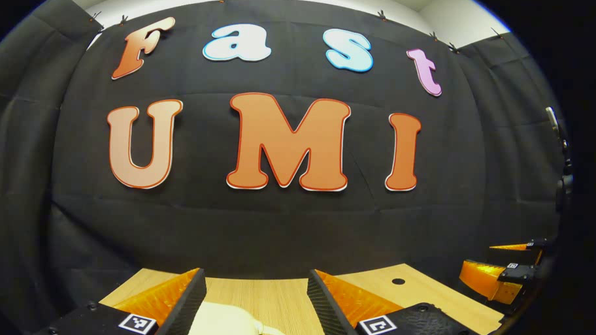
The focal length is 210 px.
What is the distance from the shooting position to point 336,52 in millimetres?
672

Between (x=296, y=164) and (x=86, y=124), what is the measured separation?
0.847 m

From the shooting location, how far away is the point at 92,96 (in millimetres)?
485

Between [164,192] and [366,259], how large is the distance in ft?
2.710

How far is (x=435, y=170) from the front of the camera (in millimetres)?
805

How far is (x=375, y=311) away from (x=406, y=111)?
87.5 cm

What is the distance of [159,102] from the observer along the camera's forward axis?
1.839 feet

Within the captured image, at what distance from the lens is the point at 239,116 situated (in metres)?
0.629

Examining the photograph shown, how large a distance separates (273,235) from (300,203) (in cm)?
15.6

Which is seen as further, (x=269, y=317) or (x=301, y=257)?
(x=301, y=257)

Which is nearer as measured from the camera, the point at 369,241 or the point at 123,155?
the point at 123,155

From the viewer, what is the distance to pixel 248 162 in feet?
2.084

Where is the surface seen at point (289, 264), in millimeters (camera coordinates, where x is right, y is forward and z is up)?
(-19, 691, -400)

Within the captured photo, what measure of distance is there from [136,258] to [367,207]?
937 millimetres

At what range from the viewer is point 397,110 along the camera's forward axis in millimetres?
754

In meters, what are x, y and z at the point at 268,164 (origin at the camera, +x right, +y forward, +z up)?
(-0.092, 0.658, 0.010)

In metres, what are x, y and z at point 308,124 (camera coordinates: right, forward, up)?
(0.038, 0.669, 0.159)

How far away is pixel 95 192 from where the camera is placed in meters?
0.518

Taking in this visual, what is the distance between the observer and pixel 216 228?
636 mm

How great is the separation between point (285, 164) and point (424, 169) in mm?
606
